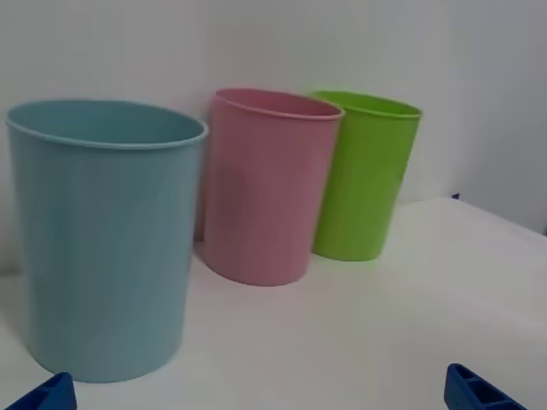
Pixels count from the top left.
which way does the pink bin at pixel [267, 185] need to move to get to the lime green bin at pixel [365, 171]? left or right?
Right.
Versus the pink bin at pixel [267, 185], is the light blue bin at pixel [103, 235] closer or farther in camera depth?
Closer.
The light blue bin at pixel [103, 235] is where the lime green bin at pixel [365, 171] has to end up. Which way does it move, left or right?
Left.
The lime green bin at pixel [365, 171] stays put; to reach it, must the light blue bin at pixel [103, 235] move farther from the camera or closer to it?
Farther.
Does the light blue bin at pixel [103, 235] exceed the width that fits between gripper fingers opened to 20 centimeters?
No.
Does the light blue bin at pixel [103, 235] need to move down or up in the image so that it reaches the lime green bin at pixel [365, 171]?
Up.
